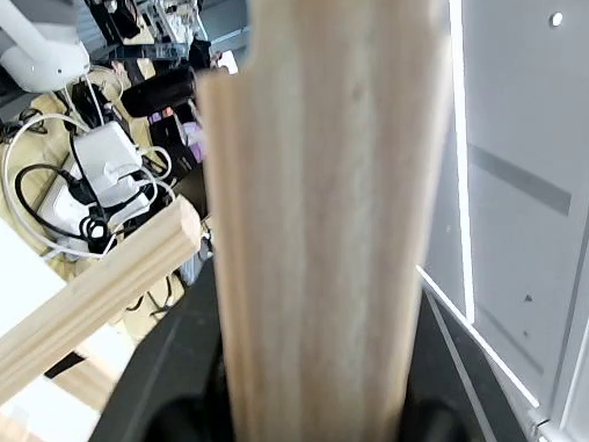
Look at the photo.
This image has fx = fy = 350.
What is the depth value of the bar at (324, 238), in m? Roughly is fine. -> 0.05 m.
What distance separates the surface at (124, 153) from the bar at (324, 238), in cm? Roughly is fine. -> I get 58 cm.
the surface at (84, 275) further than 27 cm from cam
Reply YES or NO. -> NO.
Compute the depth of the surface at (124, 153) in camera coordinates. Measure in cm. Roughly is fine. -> Roughly 55 cm.
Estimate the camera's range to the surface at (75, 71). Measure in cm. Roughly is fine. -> It's about 49 cm away.
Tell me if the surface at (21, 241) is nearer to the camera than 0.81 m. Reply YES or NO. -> YES.
